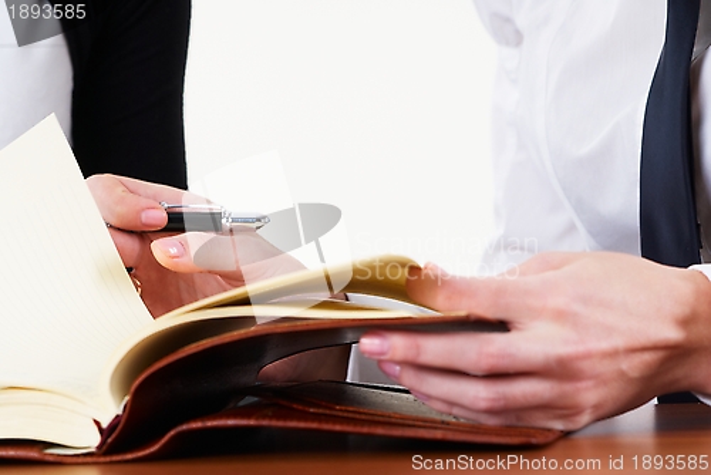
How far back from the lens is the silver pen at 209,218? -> 56.2 cm.
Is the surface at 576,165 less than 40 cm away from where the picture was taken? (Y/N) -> N.
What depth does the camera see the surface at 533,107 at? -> 75.2 cm.
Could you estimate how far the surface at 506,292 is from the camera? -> 41.4 cm.
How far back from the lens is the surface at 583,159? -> 69.2 cm.
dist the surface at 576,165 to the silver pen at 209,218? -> 25.2 cm.
